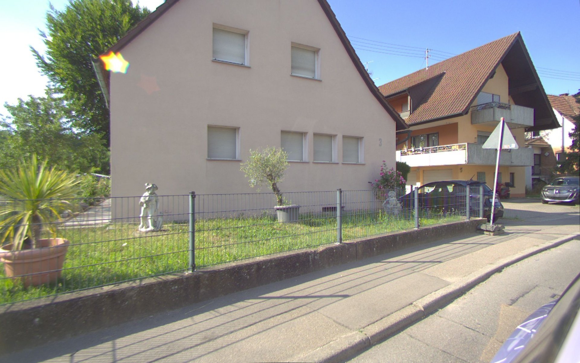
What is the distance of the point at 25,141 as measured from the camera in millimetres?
11322

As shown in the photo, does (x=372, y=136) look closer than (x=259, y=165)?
No

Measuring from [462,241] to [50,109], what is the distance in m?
15.1

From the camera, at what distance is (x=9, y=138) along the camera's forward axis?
10749mm

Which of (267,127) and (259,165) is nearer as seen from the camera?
(259,165)

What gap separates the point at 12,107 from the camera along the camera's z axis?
1103 centimetres

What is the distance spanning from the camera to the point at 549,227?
8.98 m

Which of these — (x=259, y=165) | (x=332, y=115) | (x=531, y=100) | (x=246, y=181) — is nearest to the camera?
(x=259, y=165)

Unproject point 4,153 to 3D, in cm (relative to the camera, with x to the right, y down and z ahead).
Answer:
(-947, -78, 1008)

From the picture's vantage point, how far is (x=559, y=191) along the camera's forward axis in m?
16.7

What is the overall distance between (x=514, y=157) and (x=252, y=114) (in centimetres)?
1922

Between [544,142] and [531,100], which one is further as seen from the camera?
[544,142]

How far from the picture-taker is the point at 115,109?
7.62 m

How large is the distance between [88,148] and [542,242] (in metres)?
14.6

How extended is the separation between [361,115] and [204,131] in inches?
230

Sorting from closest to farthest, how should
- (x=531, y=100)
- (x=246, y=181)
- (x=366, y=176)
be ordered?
(x=246, y=181) → (x=366, y=176) → (x=531, y=100)

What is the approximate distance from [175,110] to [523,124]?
23.7m

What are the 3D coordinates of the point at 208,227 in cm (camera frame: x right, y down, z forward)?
(-178, 110, 689)

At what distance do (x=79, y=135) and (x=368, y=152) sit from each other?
10864mm

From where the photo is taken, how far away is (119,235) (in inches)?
240

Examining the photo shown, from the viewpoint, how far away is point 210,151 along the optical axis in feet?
29.4

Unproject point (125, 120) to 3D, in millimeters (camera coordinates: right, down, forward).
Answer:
(-4135, -1416, 7714)

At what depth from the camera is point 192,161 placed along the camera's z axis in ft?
27.8
